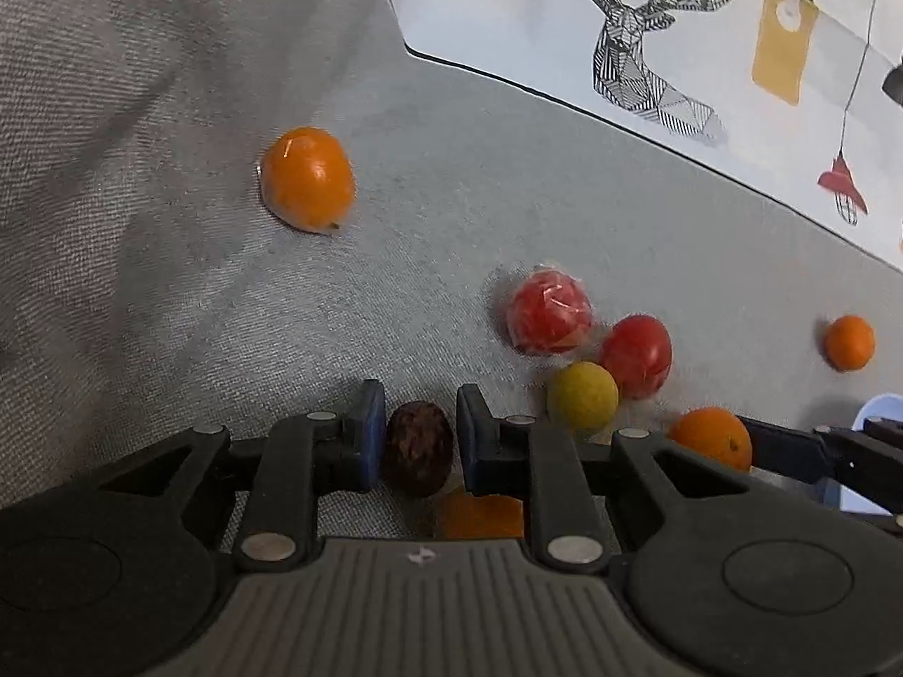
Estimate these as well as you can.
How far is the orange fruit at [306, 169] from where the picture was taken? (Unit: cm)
around 19.6 centimetres
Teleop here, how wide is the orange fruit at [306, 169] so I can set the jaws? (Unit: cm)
around 4.1 centimetres
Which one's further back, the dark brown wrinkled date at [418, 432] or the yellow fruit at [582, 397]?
the yellow fruit
